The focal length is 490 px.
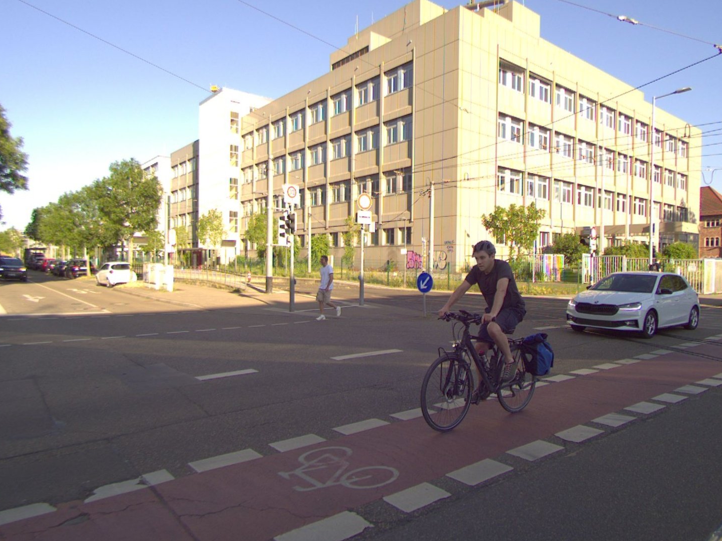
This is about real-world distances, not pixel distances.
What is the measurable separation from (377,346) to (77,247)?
39772 millimetres

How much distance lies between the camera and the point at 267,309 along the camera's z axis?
17025mm

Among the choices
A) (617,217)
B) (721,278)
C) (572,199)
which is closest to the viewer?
(721,278)

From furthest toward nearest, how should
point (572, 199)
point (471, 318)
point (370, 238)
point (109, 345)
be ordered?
point (572, 199) > point (370, 238) > point (109, 345) > point (471, 318)

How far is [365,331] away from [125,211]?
23115 mm

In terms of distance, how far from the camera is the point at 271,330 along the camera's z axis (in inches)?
454

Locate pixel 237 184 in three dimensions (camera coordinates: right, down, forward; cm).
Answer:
(-1803, -1211, 7141)

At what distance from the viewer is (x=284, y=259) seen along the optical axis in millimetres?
55021

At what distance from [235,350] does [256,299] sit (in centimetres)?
1171

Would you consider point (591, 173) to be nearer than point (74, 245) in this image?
No

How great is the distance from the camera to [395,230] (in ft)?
151

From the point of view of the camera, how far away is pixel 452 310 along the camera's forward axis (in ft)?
16.4

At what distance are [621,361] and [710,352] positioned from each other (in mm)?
2064

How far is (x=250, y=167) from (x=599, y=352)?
65.7m

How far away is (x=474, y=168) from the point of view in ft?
137

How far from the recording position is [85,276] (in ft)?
130

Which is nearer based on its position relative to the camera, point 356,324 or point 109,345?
point 109,345

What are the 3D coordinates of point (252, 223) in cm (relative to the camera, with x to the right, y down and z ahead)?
(-1132, -470, 5089)

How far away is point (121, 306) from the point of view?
18331 mm

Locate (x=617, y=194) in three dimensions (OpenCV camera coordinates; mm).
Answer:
(29795, -8528, 58508)

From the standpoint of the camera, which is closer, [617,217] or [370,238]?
[370,238]

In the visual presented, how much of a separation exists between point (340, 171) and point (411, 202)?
11.5 metres

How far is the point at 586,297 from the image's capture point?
11.5 m
